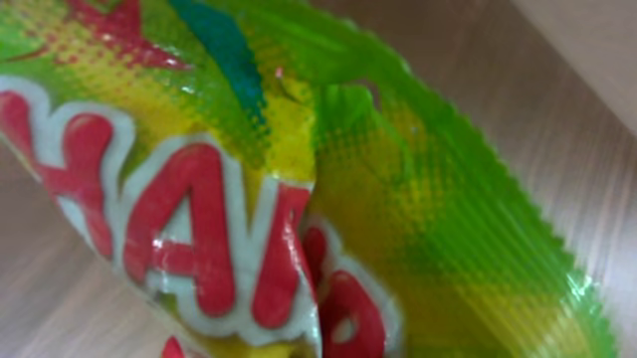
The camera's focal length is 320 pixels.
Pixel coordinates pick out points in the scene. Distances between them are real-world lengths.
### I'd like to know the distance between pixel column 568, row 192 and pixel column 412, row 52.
Estimated: 8.7 inches.

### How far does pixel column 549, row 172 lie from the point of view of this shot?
12.4 inches, roughly.

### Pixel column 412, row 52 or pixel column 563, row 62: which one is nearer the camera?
Pixel column 412, row 52, by the look of it.

